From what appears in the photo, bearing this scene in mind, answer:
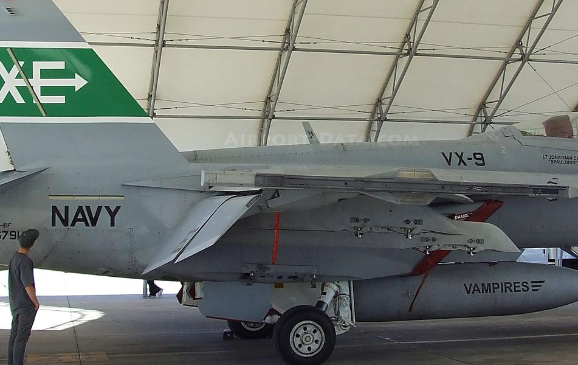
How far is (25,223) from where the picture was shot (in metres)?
7.99

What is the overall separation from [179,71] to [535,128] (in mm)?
10787

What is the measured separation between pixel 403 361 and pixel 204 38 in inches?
444

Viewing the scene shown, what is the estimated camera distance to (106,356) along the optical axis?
30.3ft

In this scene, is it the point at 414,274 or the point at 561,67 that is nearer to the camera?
the point at 414,274

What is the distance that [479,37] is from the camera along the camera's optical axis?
62.2ft

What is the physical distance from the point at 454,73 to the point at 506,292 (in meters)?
11.6

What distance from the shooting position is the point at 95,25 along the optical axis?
57.0 ft

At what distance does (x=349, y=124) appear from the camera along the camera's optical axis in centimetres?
2056

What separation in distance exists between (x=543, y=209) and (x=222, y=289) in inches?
162

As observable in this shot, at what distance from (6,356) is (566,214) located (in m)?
7.10

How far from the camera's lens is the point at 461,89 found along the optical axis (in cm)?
2024

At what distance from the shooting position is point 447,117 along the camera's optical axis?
20.9 m

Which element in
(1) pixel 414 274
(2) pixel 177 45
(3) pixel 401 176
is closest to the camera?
(3) pixel 401 176

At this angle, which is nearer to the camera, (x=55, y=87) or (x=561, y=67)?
(x=55, y=87)

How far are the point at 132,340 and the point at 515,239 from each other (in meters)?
5.32

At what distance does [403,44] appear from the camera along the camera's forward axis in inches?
736

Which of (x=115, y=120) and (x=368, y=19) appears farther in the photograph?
(x=368, y=19)

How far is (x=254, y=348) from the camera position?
387 inches

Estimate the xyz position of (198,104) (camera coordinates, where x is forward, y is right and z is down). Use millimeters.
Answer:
(19537, -2312, -2001)

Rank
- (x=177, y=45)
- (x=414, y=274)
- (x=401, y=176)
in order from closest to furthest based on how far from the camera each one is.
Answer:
1. (x=401, y=176)
2. (x=414, y=274)
3. (x=177, y=45)

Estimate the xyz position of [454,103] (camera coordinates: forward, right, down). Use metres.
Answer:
(20.55, 4.54, -2.16)

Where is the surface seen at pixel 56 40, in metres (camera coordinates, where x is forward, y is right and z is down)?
(8.11, -2.46, -1.51)
